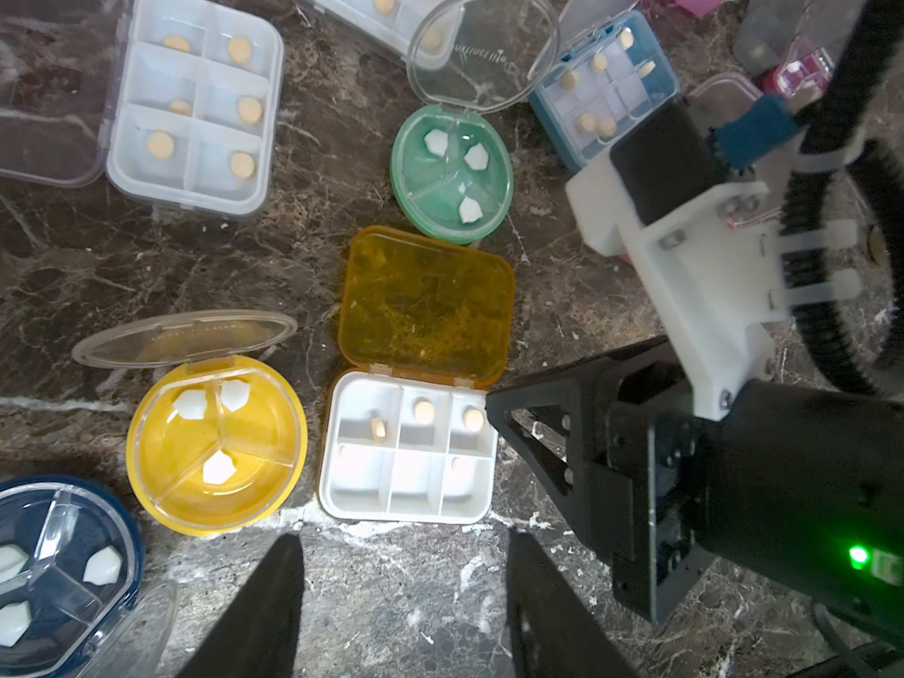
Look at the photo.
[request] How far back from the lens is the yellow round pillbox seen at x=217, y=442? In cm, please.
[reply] Close to 19.6 cm.
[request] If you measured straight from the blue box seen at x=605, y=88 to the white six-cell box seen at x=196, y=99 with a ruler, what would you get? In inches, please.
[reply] Roughly 10.1 in in a straight line.
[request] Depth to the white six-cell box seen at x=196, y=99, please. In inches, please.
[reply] Close to 7.9 in.
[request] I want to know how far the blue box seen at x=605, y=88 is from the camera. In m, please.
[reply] Estimated at 0.285 m.
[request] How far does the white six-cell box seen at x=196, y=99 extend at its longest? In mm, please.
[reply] I make the white six-cell box seen at x=196, y=99 about 95 mm.
